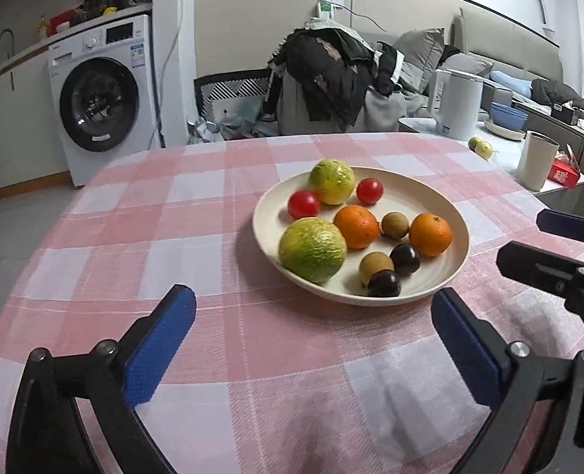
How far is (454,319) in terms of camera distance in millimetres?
87

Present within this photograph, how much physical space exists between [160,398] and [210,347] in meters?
0.060

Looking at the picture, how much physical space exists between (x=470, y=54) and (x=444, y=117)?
5.344 ft

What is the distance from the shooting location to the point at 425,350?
0.195 meters

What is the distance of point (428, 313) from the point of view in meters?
0.223

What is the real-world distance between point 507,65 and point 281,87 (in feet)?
7.359

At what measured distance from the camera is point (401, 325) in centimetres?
21.7

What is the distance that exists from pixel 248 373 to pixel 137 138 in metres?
1.622

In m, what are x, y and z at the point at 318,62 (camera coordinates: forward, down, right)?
(1.075, -0.767, 0.105)

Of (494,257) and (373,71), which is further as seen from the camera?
(373,71)

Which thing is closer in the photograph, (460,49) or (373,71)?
(373,71)

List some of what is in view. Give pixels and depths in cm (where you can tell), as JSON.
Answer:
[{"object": "red box", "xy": [565, 173]}, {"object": "cream plate", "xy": [457, 221], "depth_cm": 27.9}]

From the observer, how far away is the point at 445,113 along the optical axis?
0.879 m

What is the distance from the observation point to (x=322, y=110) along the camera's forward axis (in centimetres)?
125.5

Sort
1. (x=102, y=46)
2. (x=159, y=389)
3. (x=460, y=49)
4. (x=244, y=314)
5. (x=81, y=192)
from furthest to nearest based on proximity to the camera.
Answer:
(x=460, y=49), (x=102, y=46), (x=81, y=192), (x=244, y=314), (x=159, y=389)

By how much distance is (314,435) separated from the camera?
0.499ft

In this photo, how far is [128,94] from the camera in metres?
1.252

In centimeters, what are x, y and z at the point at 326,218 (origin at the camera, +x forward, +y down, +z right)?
(32.6, -2.2, 4.0)
